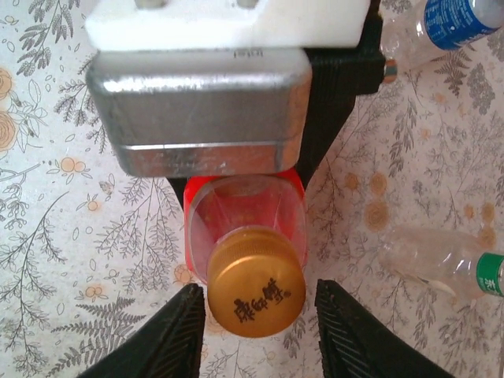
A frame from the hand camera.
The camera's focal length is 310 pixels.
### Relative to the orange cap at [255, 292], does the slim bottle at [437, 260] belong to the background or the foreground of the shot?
the background

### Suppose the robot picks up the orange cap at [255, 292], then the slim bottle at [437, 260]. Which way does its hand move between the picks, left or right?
right

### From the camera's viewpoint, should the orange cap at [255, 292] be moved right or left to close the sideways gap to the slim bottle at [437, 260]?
right

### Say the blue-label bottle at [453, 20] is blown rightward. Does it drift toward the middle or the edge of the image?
the edge

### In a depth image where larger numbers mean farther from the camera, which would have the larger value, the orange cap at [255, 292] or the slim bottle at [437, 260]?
the slim bottle

